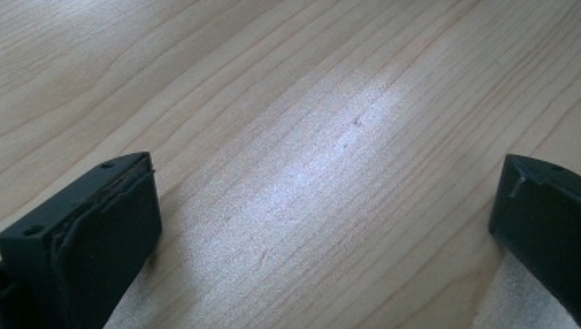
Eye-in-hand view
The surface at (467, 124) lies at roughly 11.0 cm from the camera.
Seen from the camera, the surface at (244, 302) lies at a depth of 9.0 cm.
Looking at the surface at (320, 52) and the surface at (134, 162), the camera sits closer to the surface at (134, 162).
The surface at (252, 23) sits 12.8 cm from the camera.
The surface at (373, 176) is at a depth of 10.3 cm.
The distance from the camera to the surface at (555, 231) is 6.7 cm.
